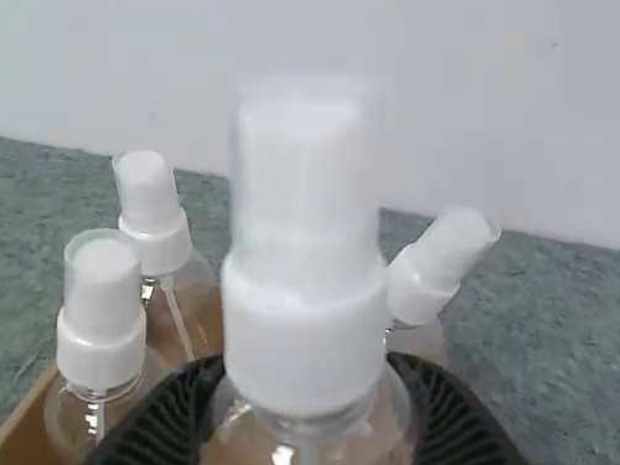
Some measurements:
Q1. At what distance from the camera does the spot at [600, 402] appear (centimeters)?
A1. 28.7

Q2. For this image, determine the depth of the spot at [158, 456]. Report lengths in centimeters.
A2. 9.2

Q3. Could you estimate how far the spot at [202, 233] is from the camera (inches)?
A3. 14.7

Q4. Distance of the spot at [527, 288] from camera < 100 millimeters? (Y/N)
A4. N

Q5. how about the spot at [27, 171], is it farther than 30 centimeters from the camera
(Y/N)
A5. Y

